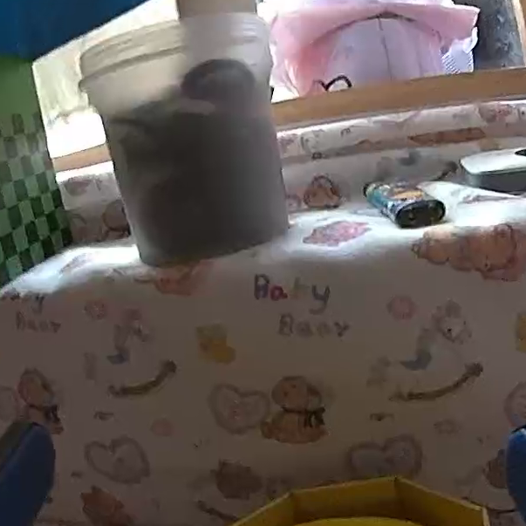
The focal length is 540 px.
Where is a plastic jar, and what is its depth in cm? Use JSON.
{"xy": [181, 92], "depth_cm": 21.5}
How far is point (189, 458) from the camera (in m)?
0.245
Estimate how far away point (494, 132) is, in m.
0.292
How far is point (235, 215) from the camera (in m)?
0.235
